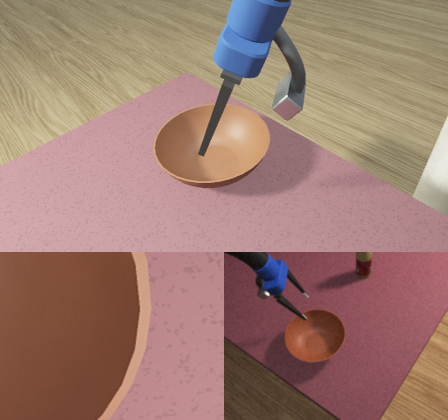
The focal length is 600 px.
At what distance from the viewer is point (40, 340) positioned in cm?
21.3

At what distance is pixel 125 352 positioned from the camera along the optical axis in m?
0.18

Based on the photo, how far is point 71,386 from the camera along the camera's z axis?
8.06 inches

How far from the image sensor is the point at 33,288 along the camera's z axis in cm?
20.8

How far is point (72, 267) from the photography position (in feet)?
0.62

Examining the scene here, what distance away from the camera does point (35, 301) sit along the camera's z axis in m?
0.21
